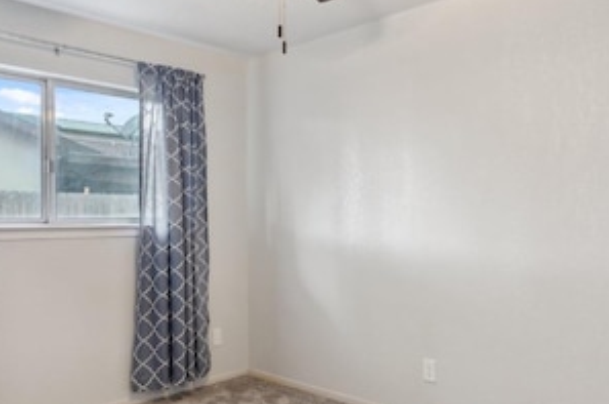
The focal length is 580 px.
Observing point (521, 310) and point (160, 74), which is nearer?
point (521, 310)

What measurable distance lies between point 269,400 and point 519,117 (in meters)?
2.17

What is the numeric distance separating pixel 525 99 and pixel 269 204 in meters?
1.83

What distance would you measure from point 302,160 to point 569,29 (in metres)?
1.71

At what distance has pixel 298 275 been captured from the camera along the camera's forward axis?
3825mm

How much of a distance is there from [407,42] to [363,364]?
6.16ft

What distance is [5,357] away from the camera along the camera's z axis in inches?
115

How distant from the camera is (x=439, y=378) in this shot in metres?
3.11

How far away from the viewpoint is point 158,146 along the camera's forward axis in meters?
3.55

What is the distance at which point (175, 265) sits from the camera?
3533mm

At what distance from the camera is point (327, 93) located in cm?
367

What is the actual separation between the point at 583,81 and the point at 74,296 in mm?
2817

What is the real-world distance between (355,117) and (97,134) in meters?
1.56

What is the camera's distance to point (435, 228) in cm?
314

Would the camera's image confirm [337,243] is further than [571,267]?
Yes

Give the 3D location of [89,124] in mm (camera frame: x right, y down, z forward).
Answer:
(-1289, -463, 3415)

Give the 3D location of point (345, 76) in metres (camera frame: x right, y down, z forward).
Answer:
(0.24, -0.76, 3.57)

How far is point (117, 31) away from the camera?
3.45 m

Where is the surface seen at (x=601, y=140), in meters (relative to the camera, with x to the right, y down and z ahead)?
(1.30, -0.27, 2.60)

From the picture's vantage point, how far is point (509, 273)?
2.87 metres

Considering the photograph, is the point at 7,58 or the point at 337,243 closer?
the point at 7,58
